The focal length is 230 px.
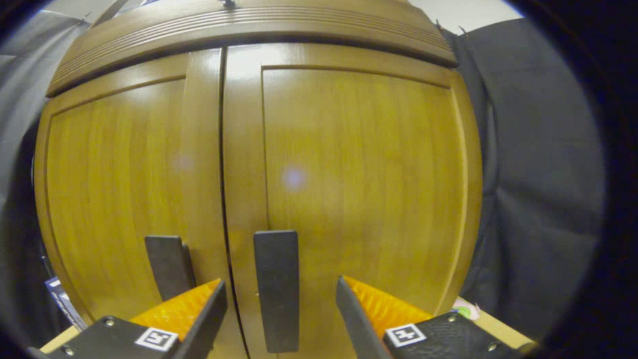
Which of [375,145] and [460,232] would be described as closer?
[375,145]

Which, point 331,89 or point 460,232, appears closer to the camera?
point 331,89

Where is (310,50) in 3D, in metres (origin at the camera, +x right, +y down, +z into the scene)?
(-0.002, -0.138, 0.175)

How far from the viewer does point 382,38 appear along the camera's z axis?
18.5cm

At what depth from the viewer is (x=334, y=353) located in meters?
0.19

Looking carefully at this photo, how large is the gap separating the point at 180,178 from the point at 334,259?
0.15 meters

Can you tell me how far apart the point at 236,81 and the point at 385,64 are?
14.6 cm

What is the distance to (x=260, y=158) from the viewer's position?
0.17 metres

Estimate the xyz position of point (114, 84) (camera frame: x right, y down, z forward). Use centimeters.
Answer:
(-20.0, -12.0, 13.0)

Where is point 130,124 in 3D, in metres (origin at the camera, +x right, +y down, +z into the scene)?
(-0.168, -0.062, 0.140)

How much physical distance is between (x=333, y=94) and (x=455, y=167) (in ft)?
0.51

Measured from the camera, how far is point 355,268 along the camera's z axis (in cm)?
18.8

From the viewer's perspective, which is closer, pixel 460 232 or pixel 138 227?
pixel 138 227

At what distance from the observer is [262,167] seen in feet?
0.55

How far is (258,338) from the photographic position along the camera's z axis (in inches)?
6.74

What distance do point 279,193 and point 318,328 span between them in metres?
0.17

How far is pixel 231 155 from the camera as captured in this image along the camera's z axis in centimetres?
16.3

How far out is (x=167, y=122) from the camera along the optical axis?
0.15 metres

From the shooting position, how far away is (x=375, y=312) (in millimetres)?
94

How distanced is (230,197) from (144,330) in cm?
12.8

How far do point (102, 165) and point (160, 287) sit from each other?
144mm
